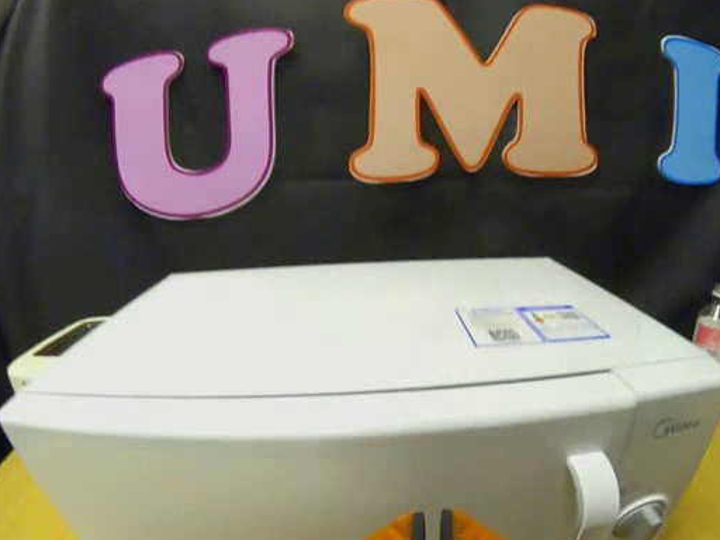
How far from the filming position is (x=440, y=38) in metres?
0.523

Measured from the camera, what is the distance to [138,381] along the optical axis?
0.205m

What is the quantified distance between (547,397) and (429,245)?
44.2 cm

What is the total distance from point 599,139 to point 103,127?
2.377ft

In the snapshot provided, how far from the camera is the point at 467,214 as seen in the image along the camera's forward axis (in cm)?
59.1

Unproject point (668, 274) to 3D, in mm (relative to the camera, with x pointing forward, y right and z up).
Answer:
(592, 484, 5)

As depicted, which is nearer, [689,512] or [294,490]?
[294,490]

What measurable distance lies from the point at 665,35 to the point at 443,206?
0.499 metres

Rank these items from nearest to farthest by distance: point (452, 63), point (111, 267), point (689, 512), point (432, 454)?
point (432, 454) → point (689, 512) → point (452, 63) → point (111, 267)

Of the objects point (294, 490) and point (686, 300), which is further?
point (686, 300)

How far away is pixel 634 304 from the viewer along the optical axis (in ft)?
1.990

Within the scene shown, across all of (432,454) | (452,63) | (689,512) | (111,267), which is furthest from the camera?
(111,267)

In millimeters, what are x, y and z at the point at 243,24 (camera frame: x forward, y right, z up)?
(528, -175, 390)

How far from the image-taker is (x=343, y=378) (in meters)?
0.201

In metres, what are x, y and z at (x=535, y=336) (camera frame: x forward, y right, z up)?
(0.234, 0.097, -0.041)

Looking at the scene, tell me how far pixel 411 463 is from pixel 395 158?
477 mm

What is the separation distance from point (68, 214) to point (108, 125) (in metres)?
0.164

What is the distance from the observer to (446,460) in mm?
169

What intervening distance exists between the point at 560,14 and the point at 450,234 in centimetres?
41.5

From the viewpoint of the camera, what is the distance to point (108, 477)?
0.173 m

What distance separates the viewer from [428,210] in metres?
0.592

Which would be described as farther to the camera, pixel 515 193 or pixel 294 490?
pixel 515 193

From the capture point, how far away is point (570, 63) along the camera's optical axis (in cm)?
52.7
